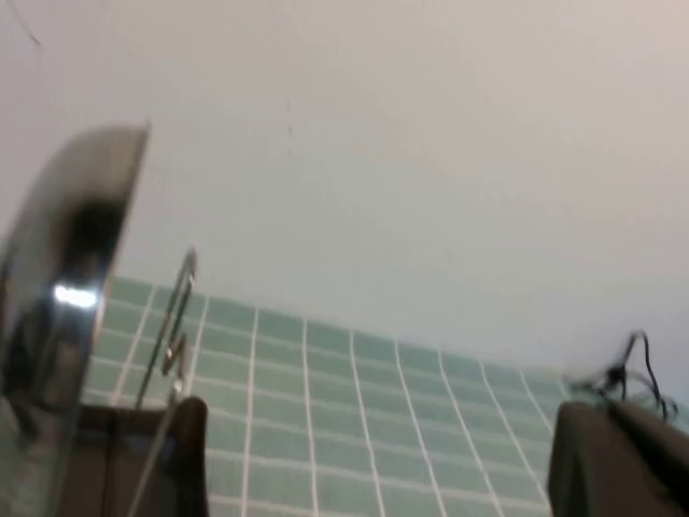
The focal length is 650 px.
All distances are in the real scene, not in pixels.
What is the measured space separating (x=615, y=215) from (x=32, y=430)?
1.918ft

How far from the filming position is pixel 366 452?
493 mm

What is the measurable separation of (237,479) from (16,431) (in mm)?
190

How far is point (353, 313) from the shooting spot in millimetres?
658

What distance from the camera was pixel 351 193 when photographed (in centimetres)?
61.9

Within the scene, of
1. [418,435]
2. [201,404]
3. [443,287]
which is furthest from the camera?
[443,287]

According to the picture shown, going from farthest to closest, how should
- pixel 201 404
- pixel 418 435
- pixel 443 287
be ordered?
pixel 443 287
pixel 418 435
pixel 201 404

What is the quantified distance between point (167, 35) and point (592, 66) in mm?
376

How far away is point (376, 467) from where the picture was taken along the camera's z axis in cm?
48.3

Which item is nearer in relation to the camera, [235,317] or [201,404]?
[201,404]

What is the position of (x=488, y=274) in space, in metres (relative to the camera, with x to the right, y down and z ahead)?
(0.149, 0.002, 0.667)

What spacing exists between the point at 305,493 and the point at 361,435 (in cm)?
8.4

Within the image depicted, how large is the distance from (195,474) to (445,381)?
288 millimetres

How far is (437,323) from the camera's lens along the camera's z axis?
2.232 ft

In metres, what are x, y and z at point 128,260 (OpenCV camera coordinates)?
(-0.193, -0.011, 0.593)

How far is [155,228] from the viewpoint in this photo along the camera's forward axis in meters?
0.594

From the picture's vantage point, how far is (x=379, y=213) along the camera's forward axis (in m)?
0.629

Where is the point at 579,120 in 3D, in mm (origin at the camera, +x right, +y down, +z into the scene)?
(225, -145, 623)

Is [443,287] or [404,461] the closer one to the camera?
[404,461]

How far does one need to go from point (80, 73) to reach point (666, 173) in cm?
55.9

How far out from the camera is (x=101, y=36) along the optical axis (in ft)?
1.761

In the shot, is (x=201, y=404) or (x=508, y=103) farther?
(x=508, y=103)

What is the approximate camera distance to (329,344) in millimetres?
605
